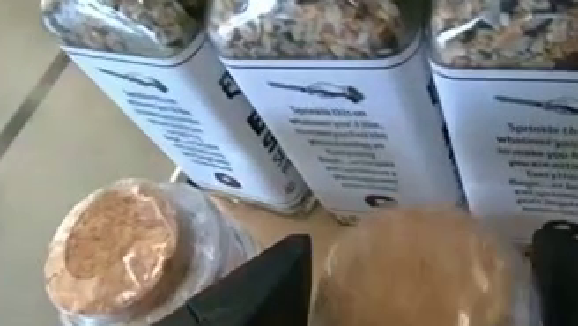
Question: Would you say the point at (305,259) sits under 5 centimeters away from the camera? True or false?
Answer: false

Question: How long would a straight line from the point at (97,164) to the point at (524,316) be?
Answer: about 156.2 centimeters

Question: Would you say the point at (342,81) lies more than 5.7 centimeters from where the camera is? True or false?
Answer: true

